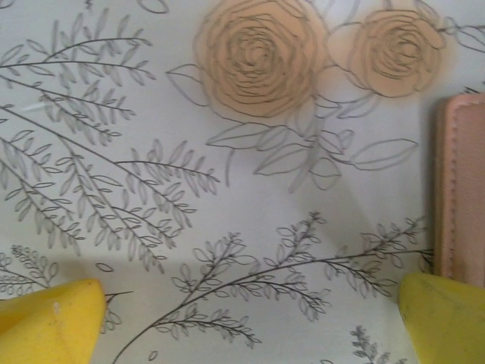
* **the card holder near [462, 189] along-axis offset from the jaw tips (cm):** 1
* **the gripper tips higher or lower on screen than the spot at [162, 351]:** higher
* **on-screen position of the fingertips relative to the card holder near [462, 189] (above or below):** below
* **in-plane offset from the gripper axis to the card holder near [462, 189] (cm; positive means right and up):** (6, 3)
